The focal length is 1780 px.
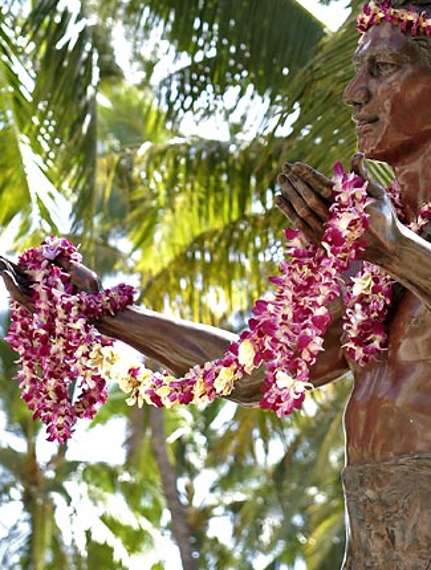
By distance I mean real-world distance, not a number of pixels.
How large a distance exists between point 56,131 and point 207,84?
4.62 feet

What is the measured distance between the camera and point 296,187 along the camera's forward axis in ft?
9.50

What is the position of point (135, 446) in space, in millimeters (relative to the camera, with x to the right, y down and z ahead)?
(-1371, 2774, 30706)

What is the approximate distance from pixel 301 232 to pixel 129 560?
27964 millimetres

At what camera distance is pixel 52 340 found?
3.70 meters

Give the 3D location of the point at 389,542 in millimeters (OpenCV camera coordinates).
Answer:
(318, 472, 3271)

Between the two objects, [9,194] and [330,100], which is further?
[9,194]

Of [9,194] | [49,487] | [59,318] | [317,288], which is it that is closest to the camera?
[317,288]

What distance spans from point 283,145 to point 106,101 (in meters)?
18.5

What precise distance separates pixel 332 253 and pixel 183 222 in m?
14.4

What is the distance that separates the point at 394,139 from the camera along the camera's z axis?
3486 millimetres

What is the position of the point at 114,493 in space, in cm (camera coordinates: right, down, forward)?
(-175, 362, 3096)

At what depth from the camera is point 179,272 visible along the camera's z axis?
631 inches

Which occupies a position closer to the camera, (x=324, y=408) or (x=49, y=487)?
(x=324, y=408)

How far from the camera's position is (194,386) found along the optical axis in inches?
139

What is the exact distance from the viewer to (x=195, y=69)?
14.3 meters

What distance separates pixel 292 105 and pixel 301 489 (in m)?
14.7

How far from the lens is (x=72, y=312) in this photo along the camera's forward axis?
12.1 feet

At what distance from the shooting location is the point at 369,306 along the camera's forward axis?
341 cm

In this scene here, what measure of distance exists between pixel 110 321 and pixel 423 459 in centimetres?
85

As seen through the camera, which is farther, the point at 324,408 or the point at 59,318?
the point at 324,408

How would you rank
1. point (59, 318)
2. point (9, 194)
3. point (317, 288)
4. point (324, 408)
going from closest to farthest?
point (317, 288)
point (59, 318)
point (9, 194)
point (324, 408)

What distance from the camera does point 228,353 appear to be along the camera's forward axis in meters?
3.43
